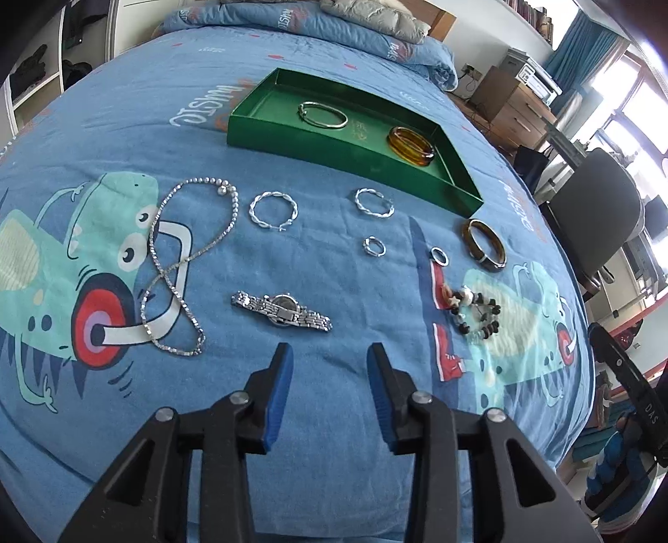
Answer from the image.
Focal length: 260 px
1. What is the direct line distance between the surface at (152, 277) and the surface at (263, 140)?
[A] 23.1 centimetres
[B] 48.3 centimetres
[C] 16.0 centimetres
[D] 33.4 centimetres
[C]
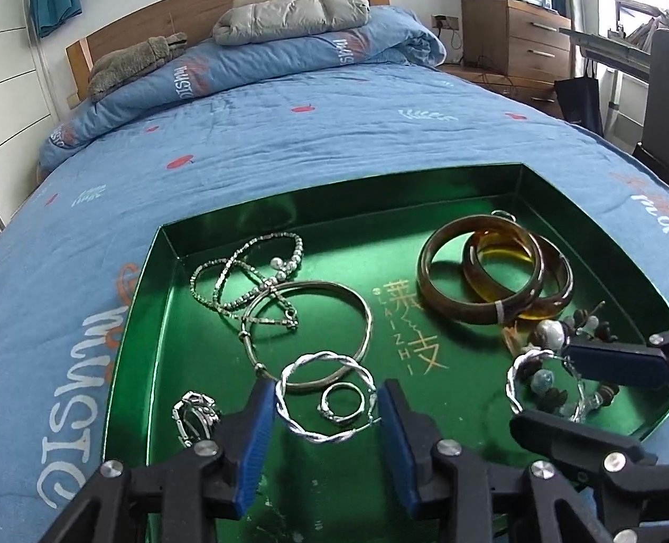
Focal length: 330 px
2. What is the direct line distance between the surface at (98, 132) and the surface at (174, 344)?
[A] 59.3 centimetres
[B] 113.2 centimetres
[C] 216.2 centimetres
[B]
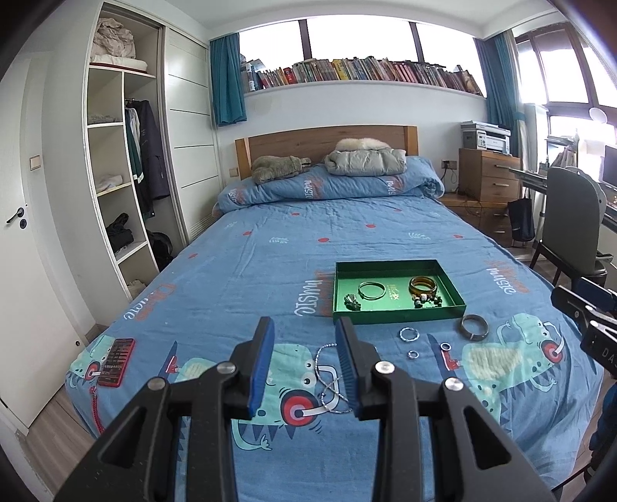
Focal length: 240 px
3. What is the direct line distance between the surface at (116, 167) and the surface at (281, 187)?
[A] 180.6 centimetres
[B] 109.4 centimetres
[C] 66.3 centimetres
[B]
